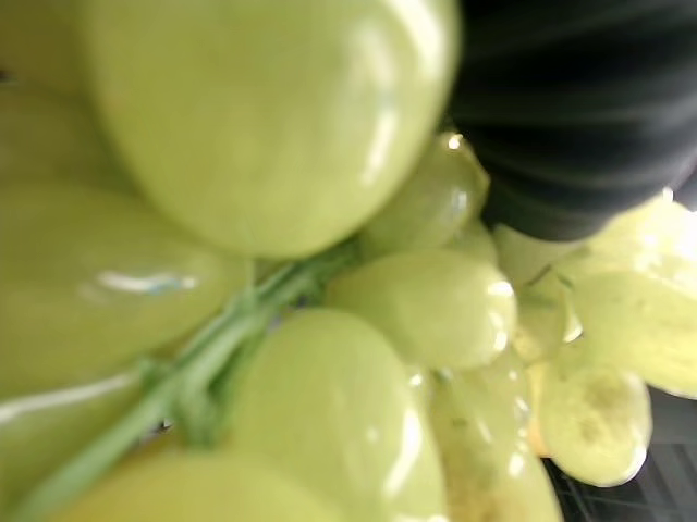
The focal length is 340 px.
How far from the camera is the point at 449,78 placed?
0.057 m

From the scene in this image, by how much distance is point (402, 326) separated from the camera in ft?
0.213

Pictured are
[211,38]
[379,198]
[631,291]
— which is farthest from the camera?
[631,291]

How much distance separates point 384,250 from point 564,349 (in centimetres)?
6.3

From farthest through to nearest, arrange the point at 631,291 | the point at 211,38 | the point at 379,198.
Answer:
the point at 631,291
the point at 379,198
the point at 211,38

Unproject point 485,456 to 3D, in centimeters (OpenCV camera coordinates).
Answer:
(2.6, 3.6, 6.9)

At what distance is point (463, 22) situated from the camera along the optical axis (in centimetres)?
4.9

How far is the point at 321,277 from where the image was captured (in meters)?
0.070

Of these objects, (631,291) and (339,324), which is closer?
(339,324)

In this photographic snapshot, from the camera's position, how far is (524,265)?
84 millimetres

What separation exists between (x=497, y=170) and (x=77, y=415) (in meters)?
0.083

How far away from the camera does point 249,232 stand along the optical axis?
0.056m

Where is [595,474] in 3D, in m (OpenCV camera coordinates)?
(0.067, 0.054, 0.095)

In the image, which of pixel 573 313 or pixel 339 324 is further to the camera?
pixel 573 313

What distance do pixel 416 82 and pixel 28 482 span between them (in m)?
0.081

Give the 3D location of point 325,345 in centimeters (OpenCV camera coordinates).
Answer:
(-0.5, 1.1, 5.8)

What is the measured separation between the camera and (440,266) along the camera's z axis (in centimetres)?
6.7

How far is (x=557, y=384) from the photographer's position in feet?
0.319

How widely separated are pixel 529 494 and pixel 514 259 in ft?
0.167

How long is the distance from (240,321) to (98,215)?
0.027 metres

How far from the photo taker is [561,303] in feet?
0.298

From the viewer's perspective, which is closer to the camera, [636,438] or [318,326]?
[318,326]
